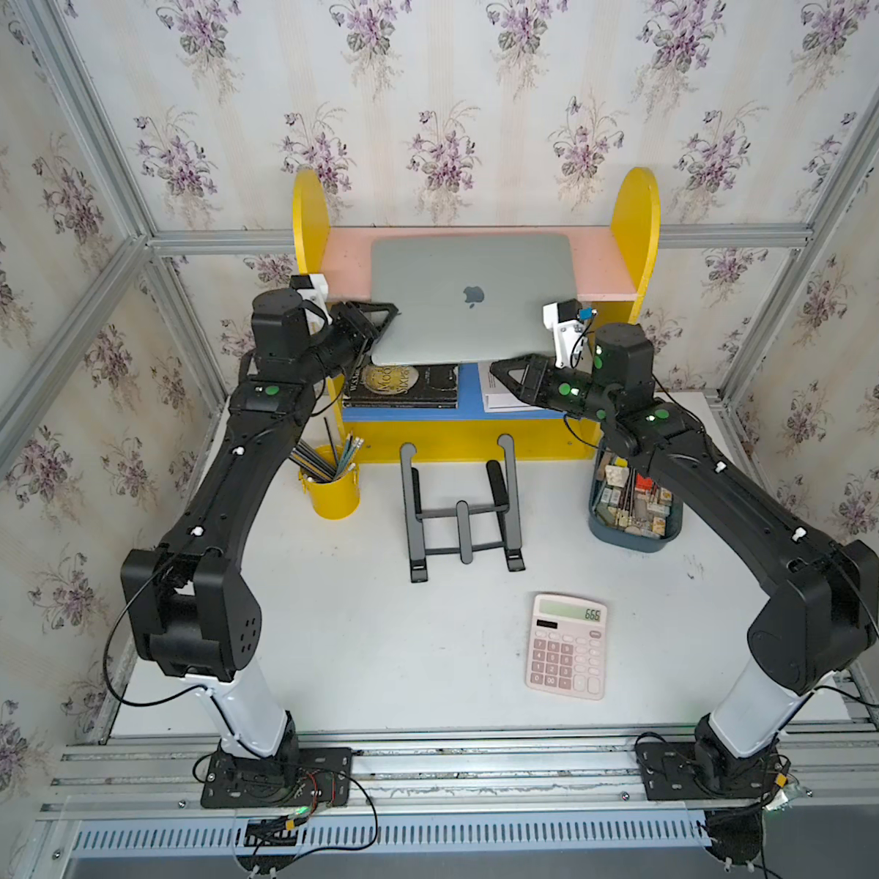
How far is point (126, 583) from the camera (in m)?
0.455
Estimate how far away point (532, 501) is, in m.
1.040
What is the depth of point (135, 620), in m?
0.469
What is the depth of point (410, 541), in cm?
94.3
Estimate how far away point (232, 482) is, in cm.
52.0
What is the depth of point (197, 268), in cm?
103.4
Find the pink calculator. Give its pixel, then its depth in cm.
(571, 625), 86.5 cm
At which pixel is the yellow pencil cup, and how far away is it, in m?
(338, 499), 1.008 m
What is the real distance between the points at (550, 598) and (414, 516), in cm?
27.0
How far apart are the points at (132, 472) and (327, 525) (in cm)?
35.3
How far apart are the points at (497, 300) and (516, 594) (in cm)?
49.2
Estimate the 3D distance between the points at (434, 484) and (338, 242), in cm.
48.7
